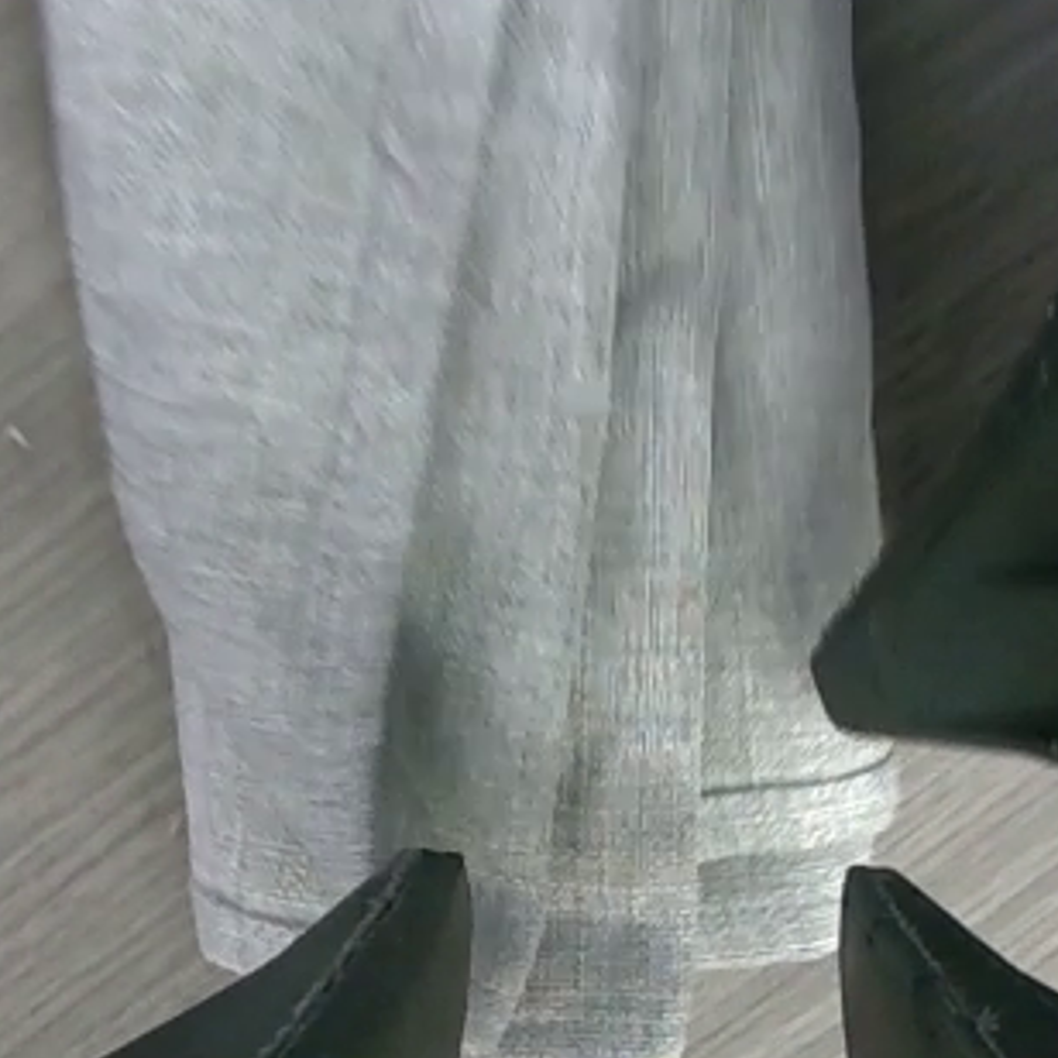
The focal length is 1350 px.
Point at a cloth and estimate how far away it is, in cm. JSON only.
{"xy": [465, 187], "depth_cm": 14.5}
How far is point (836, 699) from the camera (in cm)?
17.1
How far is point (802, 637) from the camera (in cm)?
18.5
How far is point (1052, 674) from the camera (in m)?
0.151
